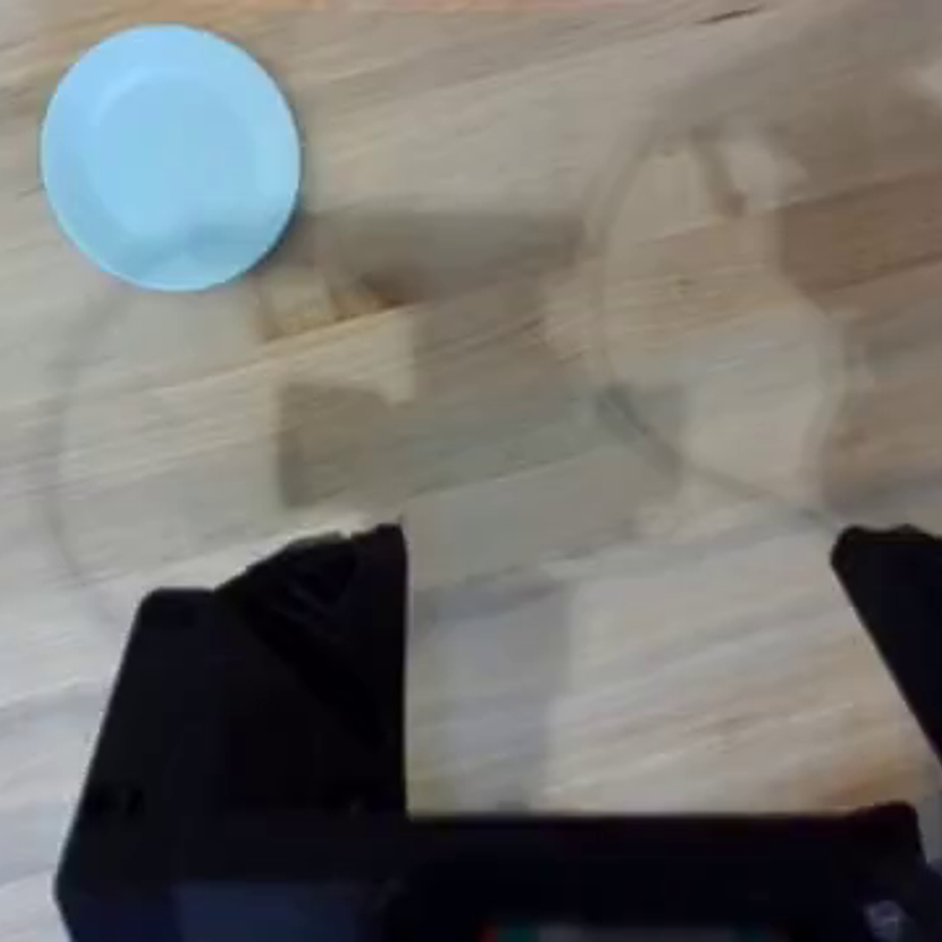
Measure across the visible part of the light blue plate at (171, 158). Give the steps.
Real size: about 11.4 cm
Opposite edges: (43, 158), (299, 158)
Apparent size = 299 - 43 = 256 px
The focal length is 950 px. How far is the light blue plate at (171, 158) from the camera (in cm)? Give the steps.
Distance from the camera = focal length * real size / apparent size = 950 * 11.4 / 256 = 42.3 cm
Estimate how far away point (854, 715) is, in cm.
49.9
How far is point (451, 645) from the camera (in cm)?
48.0
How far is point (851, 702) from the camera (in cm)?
49.8
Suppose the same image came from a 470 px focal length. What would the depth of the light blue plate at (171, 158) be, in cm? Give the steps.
Distance from the camera = focal length * real size / apparent size = 470 * 11.4 / 256 = 20.9 cm
